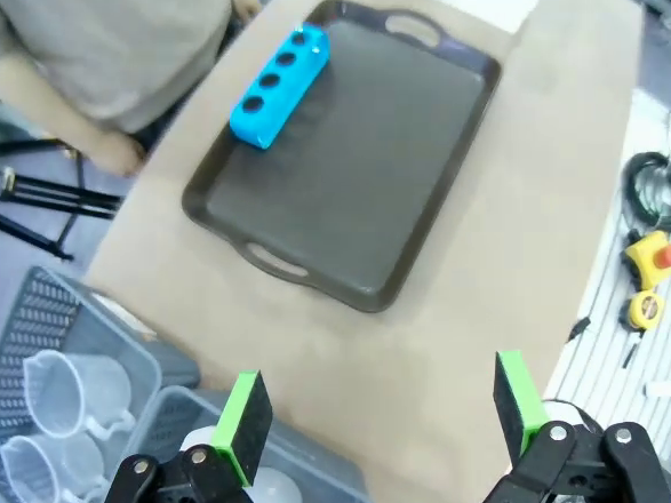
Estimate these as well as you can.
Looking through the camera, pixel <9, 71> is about 40.1 centimeters away.
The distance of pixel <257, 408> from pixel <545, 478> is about 9.0 centimeters.
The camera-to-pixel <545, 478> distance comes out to 7.3 centimeters.
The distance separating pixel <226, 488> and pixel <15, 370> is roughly 51.6 centimeters.
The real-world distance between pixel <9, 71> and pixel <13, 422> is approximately 48.5 centimeters.
